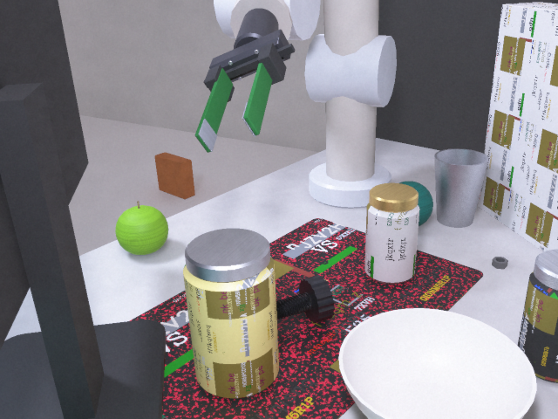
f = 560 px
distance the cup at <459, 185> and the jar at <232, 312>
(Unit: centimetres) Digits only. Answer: 42.9
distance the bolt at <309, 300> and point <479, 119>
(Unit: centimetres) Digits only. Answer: 60.7
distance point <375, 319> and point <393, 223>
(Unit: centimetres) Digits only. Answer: 14.1
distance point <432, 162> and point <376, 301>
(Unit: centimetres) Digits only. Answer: 47.9
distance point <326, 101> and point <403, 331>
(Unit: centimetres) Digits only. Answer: 43.2
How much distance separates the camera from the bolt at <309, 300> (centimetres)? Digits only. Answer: 58.4
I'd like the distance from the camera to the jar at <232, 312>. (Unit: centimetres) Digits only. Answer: 45.4
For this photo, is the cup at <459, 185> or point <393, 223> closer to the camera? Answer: point <393, 223>
